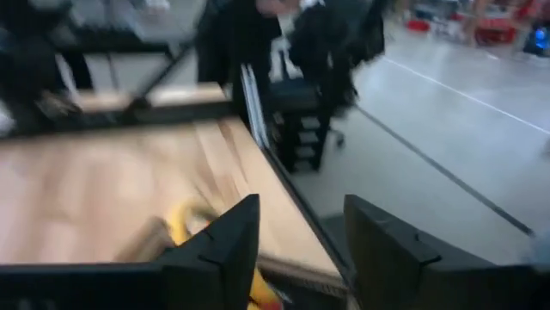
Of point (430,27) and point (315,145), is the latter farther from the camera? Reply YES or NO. NO
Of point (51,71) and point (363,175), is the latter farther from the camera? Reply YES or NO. YES
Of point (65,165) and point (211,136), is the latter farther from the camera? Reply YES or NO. YES
